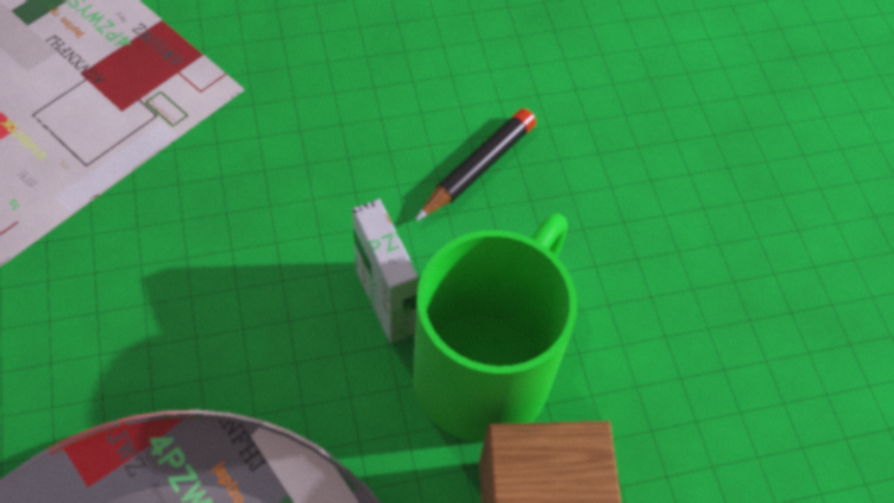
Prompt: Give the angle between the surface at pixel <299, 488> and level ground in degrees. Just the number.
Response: 20

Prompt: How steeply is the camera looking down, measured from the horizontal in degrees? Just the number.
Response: 60

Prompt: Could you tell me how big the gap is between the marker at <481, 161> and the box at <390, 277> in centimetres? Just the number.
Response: 3

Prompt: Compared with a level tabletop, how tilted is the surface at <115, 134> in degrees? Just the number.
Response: 0

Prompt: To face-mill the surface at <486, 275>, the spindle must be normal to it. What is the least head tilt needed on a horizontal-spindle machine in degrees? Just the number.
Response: 0

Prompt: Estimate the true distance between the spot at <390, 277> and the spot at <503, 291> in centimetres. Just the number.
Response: 6

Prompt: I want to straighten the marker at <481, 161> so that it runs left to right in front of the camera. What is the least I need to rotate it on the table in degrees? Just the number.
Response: 49

